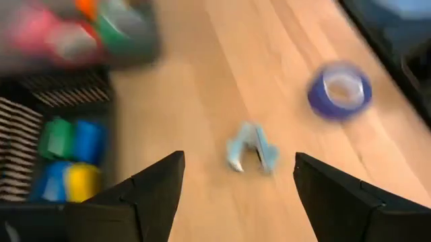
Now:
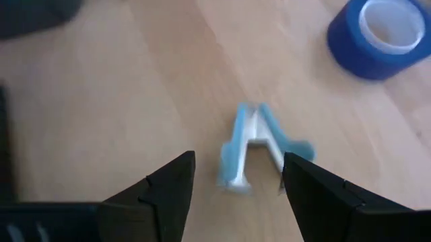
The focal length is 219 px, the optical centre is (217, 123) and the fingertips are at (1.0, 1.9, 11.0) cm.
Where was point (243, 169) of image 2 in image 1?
[239, 157]
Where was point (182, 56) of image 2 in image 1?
[215, 92]
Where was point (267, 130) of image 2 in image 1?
[257, 138]
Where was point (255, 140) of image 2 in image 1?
[249, 142]
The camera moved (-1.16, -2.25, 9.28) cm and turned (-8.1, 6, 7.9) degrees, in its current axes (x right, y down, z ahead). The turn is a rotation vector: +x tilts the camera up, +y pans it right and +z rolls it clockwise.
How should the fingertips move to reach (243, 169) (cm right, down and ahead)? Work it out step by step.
In image 1: (239, 157)
Lens distortion: small
Without the rotation = (239, 157) rotated by (8.1, -6, -7.9) degrees = (218, 124)
Disparity in y = 124 - 169 = -45 px
Pixels from centre = 124 - 123 = 1 px
Depth = (focal length * move down - pixels from centre * move ahead) / disparity = (219 * (-2.25) - 1 * 9.28) / (-45) = (-492.75 - 9.28) / (-45) = -502.03 / (-45) = 11.2 cm
Right of the camera = (x - centre x) * depth / focal length = (243 - 217) * 11.2 / 219 = 1.3 cm
Down from the camera = (y - centre y) * depth / focal length = (169 - 123) * 11.2 / 219 = 2.4 cm
From the fingertips = (right, down, depth) - fingertips = (1.3, 2.4, 11.2) - (1.0, 1.9, 11.0) = (0.3, 0.5, 0.2) cm
Between the fingers? yes
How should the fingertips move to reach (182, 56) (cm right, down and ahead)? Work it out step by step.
In image 1: (215, 92)
Lens distortion: small
Without the rotation = (215, 92) rotated by (8.1, -6, -7.9) degrees = (185, 61)
Disparity in y = 61 - 56 = 5 px, too small to triangulate
Depth ≈ 15.1 cm
Right of the camera = (x - centre x) * depth / focal length = (182 - 217) * 15.1 / 219 = -2.4 cm
Down from the camera = (y - centre y) * depth / focal length = (56 - 123) * 15.1 / 219 = -4.6 cm
From the fingertips = (right, down, depth) - fingertips = (-2.4, -4.6, 15.1) - (1.0, 1.9, 11.0) = (-3.4, -6.5, 4.1) cm
Between the fingers? no
